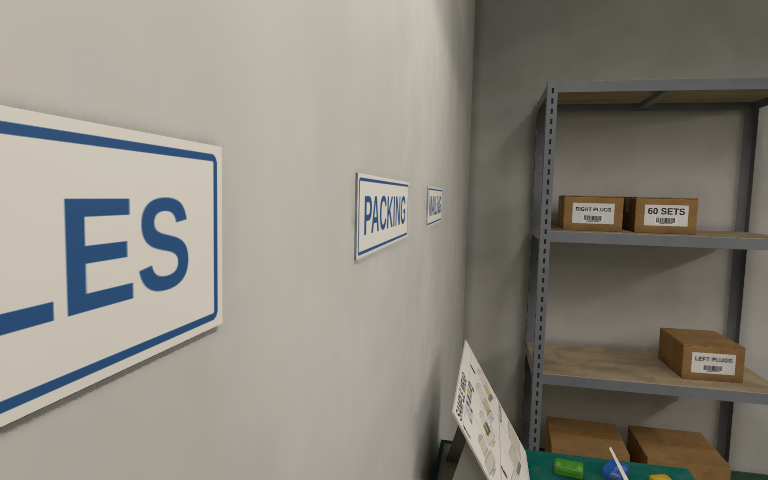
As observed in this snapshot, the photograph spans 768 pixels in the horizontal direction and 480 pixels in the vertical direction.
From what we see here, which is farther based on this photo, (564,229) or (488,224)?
(488,224)

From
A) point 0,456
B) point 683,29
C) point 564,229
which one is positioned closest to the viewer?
point 0,456

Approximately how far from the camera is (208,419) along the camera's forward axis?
20.2cm

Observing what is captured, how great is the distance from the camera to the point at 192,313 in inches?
7.23

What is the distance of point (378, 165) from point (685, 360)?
1.981m

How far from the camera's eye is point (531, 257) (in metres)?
2.420

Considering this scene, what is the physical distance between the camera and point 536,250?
7.915ft

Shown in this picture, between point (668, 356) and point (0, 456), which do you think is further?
point (668, 356)

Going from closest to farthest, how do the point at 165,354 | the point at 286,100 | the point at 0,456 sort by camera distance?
the point at 0,456
the point at 165,354
the point at 286,100

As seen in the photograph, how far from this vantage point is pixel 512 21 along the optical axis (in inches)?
93.04

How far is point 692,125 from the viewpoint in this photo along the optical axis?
224.6 cm

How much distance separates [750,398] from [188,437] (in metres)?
2.257

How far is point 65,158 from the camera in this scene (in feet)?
0.414

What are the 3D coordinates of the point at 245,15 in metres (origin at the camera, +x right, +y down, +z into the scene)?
(-0.059, -0.096, 0.218)

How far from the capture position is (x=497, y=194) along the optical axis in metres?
2.440

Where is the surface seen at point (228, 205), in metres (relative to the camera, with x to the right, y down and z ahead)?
(-0.064, -0.014, 0.210)

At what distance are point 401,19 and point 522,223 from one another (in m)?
1.970

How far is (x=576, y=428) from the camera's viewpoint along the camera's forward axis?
226.8 centimetres

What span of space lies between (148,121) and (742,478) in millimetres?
2964

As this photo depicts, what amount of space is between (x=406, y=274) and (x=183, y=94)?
0.524 m

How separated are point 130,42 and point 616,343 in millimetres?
2577

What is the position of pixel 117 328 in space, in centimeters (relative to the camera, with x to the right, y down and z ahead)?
(-7.7, 2.5, 14.7)
